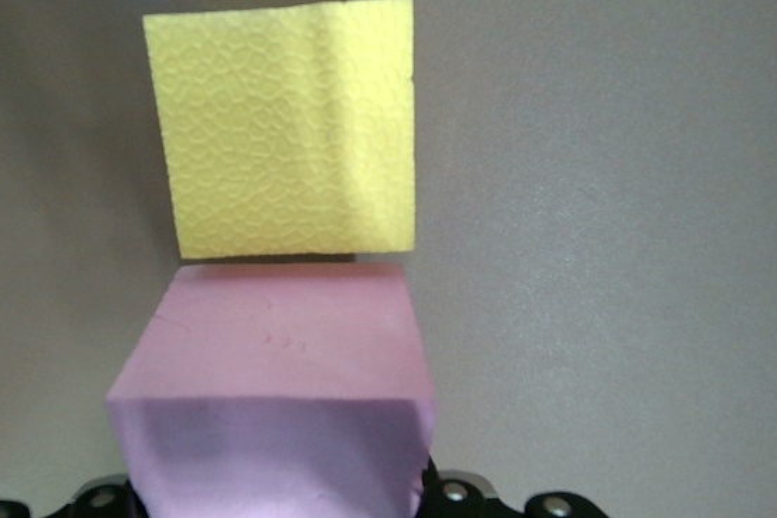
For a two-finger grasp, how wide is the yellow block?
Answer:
About 2.4 in
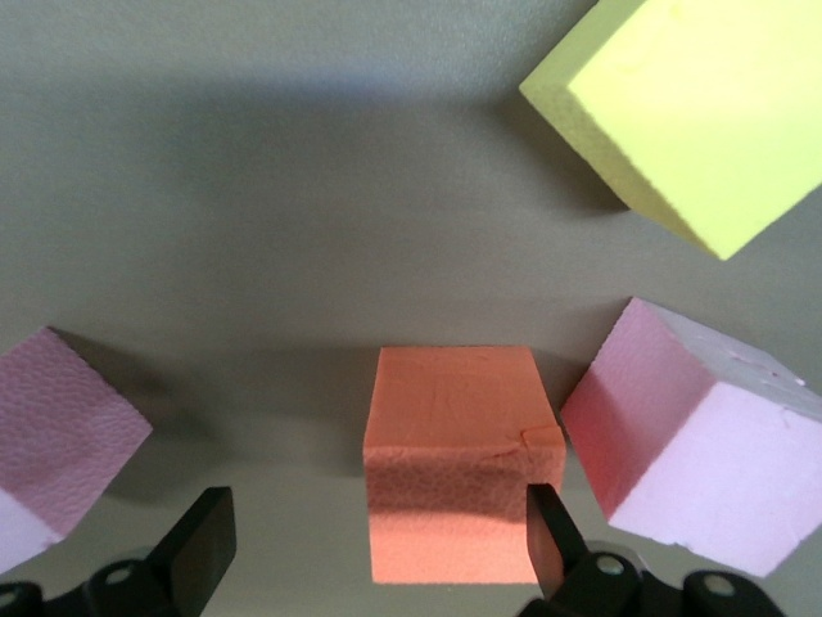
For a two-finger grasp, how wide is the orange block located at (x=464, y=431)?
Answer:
About 2.3 in
